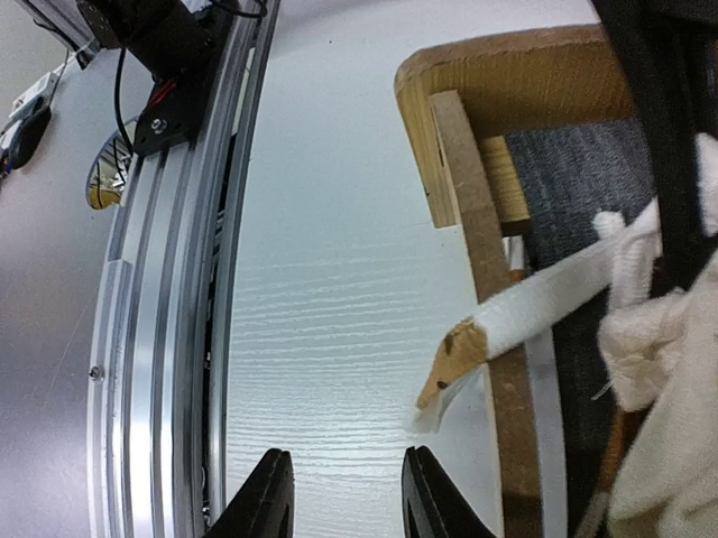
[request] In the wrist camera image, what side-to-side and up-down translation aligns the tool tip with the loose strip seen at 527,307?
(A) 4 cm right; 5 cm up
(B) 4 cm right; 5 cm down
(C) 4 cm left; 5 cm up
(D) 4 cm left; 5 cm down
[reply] A
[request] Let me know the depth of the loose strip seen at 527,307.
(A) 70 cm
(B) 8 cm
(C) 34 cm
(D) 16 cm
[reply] B
